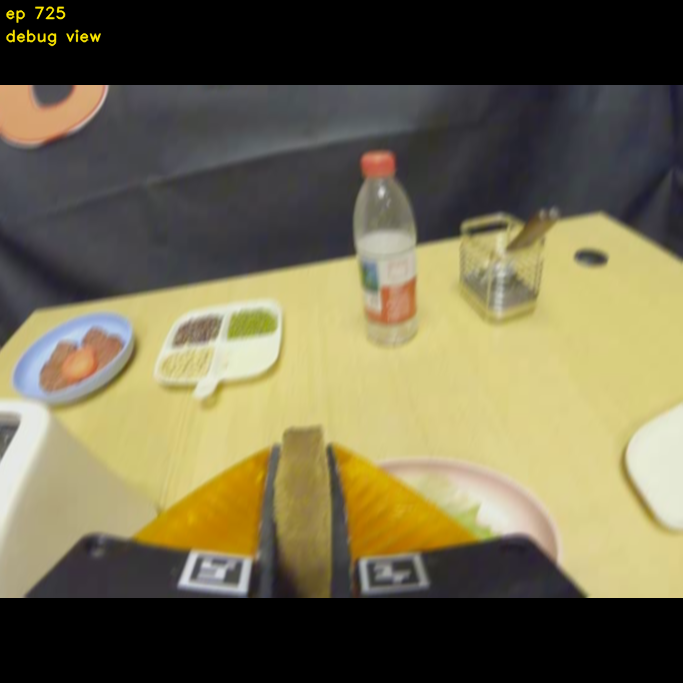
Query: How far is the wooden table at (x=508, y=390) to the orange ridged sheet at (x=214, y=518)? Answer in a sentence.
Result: Between the wooden table at (x=508, y=390) and the orange ridged sheet at (x=214, y=518), the distance is 13.4 inches.
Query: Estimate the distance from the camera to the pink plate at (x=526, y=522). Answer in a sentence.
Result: In this image, the depth of the pink plate at (x=526, y=522) is roughly 9.3 inches.
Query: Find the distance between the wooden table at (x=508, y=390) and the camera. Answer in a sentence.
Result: From where the picture was taken, the wooden table at (x=508, y=390) is about 14.8 inches away.
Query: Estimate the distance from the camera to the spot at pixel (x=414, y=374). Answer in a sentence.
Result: The spot at pixel (x=414, y=374) has a depth from the camera of 16.5 inches.
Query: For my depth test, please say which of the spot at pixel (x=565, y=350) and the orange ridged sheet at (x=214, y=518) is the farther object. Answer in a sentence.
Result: Between the spot at pixel (x=565, y=350) and the orange ridged sheet at (x=214, y=518), the more distant from the lens is the spot at pixel (x=565, y=350).
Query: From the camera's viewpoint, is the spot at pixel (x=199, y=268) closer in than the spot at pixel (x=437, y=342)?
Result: No
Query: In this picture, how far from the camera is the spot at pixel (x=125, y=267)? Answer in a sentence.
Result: The range from the camera to the spot at pixel (x=125, y=267) is 27.8 inches.
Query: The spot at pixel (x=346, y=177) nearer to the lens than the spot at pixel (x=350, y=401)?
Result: No
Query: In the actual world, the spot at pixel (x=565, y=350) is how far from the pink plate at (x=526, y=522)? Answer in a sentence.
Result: The direct distance between the spot at pixel (x=565, y=350) and the pink plate at (x=526, y=522) works out to 9.6 inches.
